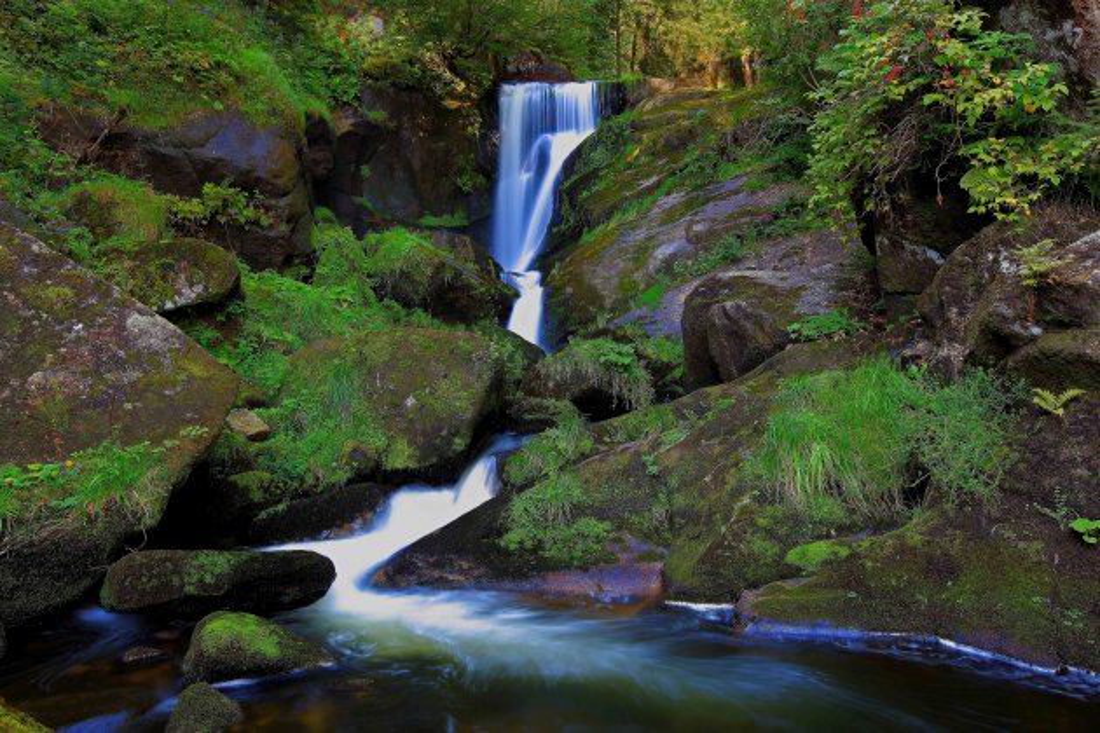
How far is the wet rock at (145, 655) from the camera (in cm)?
481.6
